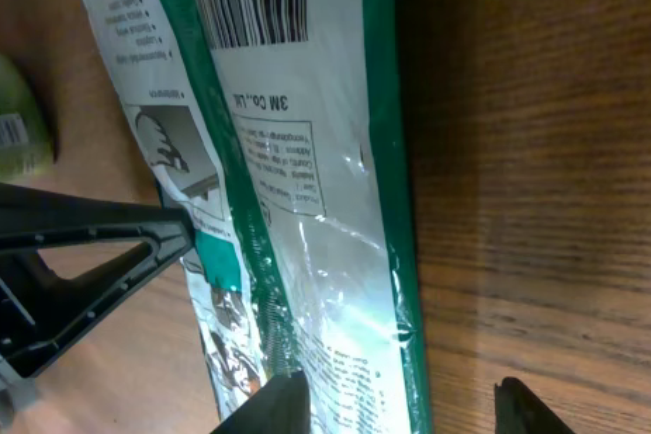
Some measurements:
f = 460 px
Input: In 3D, how far are the fingertips from the barcode located at 252,13? A rough figure will do. Say it as you would aloud.
Output: four inches
